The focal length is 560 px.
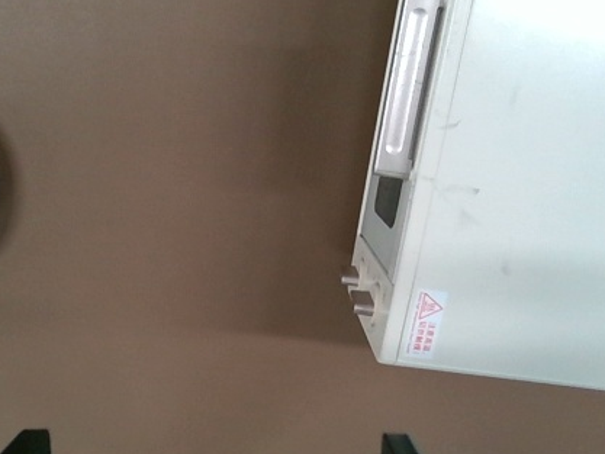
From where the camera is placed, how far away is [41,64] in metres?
0.550

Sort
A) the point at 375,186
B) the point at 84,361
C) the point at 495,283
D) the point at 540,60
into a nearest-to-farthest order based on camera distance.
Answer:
the point at 540,60
the point at 495,283
the point at 375,186
the point at 84,361

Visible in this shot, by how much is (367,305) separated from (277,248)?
0.594 ft

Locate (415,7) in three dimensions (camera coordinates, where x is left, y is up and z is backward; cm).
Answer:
(-7.6, 14.8, -38.8)

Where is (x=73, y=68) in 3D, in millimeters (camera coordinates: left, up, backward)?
(233, 161, -554)

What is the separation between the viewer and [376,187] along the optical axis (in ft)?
1.721

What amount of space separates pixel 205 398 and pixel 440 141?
1.390 feet

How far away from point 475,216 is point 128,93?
0.364 meters

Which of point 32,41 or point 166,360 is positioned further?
point 166,360

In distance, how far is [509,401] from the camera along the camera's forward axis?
0.686 metres

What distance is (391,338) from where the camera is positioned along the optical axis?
42.3 centimetres

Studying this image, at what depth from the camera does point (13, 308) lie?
0.606m

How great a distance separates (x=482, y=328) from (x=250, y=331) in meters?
0.289

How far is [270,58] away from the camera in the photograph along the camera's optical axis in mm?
570

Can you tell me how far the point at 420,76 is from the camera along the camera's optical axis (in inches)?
15.62

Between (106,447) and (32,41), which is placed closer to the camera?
(32,41)

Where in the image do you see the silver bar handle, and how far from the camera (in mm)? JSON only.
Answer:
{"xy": [406, 76], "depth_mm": 397}

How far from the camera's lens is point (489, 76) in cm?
38.5
